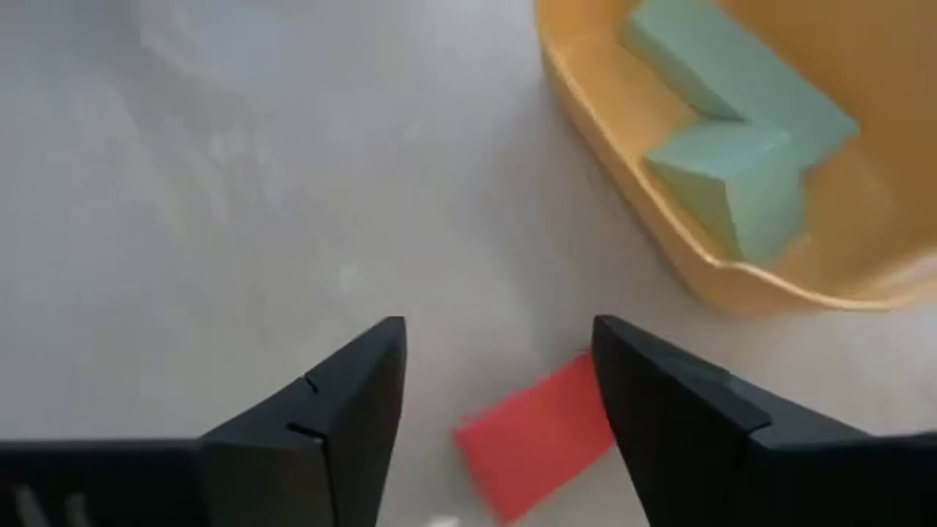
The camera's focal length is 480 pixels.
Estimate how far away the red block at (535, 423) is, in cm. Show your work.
Actual span ≈ 3.0 cm
Edge pixels: (517, 392), (570, 481)
Span in the image = √((570 − 517)² + (481 − 392)²) = 104 px
Distance from the camera = focal length × actual span ÷ span in the image = 480 × 3.0 ÷ 104 = 13.8 cm
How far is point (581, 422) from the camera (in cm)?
14.9
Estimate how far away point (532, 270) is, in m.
0.18
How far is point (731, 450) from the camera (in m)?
0.06
